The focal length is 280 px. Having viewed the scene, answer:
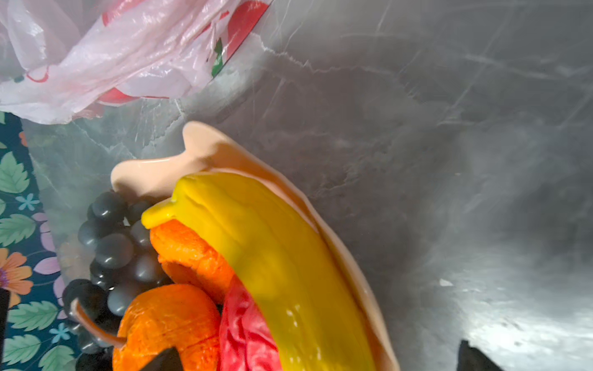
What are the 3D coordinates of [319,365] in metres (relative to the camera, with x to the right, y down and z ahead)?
(0.008, 0.057, 0.091)

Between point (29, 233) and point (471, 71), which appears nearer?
point (471, 71)

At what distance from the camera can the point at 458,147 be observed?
131mm

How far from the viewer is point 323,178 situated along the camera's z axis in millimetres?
179

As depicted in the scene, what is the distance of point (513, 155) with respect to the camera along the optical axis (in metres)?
0.118

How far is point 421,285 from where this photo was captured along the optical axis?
146 millimetres

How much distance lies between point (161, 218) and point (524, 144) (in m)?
0.167

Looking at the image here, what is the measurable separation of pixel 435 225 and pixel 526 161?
0.047 meters

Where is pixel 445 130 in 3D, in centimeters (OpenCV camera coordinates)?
(7.3, -2.5, 13.4)

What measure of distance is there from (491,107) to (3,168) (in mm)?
810

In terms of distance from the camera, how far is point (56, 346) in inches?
22.70

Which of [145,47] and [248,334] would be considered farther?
[145,47]

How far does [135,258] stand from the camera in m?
0.185

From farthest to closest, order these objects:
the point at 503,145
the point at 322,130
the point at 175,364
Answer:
1. the point at 322,130
2. the point at 503,145
3. the point at 175,364

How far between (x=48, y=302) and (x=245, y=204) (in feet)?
2.300

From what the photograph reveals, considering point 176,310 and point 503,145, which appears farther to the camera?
point 176,310

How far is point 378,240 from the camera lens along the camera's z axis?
0.160 metres

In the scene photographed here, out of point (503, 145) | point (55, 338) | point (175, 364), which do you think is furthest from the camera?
point (55, 338)

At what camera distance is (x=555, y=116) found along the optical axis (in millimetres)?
108

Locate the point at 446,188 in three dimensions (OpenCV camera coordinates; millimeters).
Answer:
(75, 1, 135)

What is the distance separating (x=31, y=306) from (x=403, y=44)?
2.487 feet

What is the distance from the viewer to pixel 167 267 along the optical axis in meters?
0.170

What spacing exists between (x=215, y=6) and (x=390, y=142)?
0.357ft
